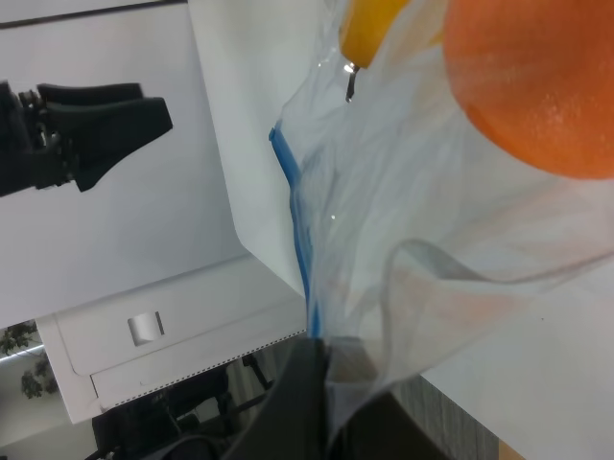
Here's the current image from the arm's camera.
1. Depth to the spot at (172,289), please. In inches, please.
about 53.9 inches
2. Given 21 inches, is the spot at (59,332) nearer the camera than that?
no
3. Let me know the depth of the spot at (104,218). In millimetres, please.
about 828 millimetres
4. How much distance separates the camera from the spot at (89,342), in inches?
about 52.4 inches
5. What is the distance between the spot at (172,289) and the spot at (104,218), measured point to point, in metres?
about 0.563 metres
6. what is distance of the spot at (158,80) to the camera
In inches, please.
about 31.0 inches
